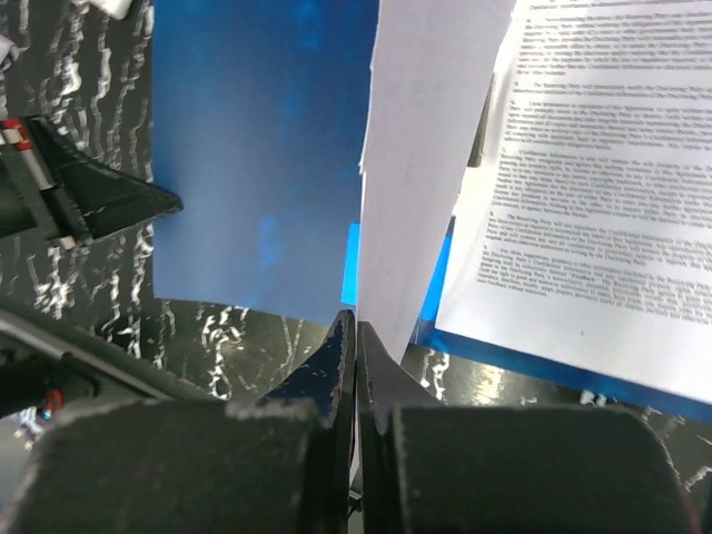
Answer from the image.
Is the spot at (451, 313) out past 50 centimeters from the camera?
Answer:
no
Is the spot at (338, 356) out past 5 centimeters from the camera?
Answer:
yes
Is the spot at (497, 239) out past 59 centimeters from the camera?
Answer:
no
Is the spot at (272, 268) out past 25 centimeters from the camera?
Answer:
yes
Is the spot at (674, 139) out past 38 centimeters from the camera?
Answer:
no
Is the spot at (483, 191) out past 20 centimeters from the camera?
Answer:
yes
